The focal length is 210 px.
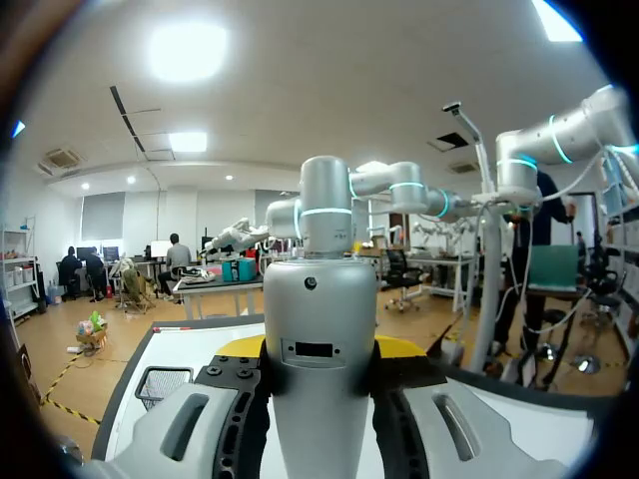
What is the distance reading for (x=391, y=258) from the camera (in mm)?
3497

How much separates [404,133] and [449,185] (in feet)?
8.856

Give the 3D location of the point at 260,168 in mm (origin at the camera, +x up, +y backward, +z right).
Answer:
(1548, -3814, -1267)

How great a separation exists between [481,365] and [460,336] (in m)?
0.307

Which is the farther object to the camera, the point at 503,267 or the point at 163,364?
the point at 503,267

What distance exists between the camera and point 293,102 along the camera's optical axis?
2017 millimetres

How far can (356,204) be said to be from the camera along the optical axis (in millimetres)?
5068

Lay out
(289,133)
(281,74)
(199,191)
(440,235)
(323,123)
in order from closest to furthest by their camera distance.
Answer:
(281,74)
(323,123)
(289,133)
(440,235)
(199,191)

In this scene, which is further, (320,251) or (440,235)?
(440,235)

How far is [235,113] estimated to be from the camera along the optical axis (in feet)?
6.800

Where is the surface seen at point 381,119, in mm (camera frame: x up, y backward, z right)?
(1690, -2356, 756)

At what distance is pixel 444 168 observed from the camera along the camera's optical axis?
3.768 m

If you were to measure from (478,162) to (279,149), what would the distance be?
3823mm

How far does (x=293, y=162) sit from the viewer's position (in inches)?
152.60

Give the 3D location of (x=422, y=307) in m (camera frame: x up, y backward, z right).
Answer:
(-0.932, -2.894, 1.499)

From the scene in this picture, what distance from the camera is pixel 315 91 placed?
183.6 centimetres

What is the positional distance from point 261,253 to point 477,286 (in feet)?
14.663

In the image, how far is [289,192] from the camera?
534.2cm

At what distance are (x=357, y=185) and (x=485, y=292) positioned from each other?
31.04 inches

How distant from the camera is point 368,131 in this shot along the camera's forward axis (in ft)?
8.875

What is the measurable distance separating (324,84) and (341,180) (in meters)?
2.036

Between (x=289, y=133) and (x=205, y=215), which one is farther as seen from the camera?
(x=205, y=215)

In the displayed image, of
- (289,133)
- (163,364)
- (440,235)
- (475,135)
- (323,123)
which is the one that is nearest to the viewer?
(163,364)
